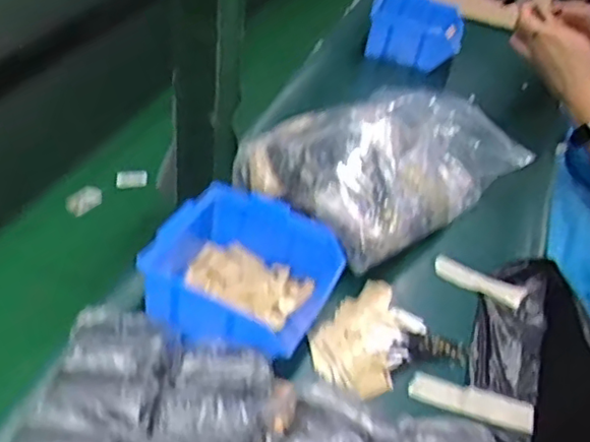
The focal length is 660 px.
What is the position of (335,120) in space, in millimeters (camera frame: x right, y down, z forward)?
(41, -103, 675)

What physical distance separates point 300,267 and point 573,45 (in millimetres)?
528

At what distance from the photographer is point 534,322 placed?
61.5 centimetres

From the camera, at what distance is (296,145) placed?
2.128 ft

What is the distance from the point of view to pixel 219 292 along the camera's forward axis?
581 mm

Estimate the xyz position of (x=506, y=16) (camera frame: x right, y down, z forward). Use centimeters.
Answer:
(29.5, -28.6, 92.5)

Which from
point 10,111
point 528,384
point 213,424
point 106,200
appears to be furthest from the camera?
point 10,111

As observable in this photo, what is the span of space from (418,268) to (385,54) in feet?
1.542

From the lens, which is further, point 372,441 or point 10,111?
point 10,111

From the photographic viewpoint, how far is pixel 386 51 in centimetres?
100.9

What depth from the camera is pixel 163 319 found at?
52.1 centimetres

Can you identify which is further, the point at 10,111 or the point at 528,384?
the point at 10,111

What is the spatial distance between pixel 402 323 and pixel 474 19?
0.645 meters

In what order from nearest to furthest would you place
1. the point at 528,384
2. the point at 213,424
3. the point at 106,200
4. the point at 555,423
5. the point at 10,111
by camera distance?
the point at 213,424
the point at 528,384
the point at 555,423
the point at 106,200
the point at 10,111

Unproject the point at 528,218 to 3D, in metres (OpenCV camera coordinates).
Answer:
(0.258, -0.002, 0.729)

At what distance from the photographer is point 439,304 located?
61.4 cm

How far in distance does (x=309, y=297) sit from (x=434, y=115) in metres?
0.281

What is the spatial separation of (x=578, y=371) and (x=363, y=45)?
57.8 centimetres

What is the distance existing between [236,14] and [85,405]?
1.040 feet

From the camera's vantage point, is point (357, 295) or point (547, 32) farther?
point (547, 32)

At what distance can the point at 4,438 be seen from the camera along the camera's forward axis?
0.414 metres

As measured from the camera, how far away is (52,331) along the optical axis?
59.1cm

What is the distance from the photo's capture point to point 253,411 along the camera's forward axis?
1.469 ft
